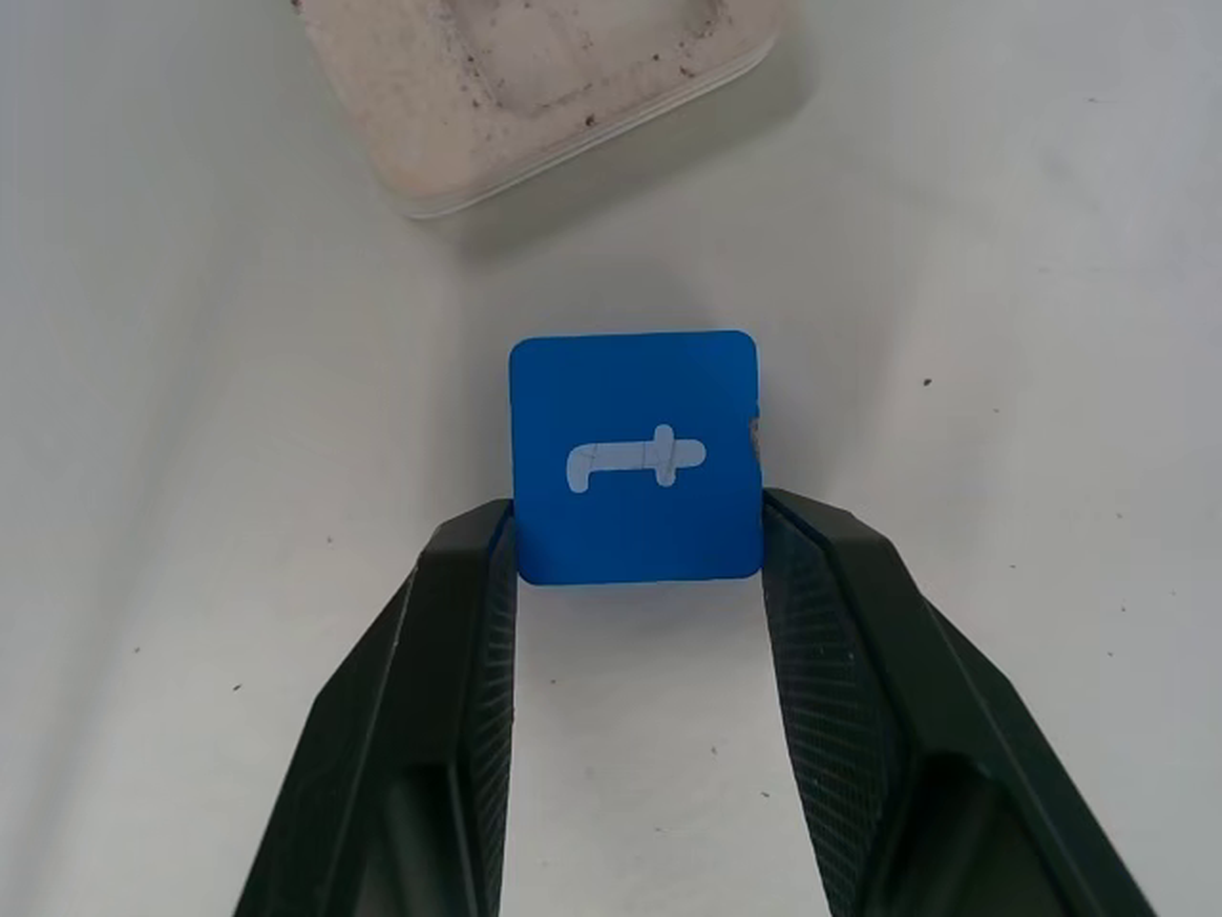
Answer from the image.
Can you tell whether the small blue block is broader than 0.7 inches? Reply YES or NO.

YES

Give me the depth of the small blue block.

about 3.7 inches

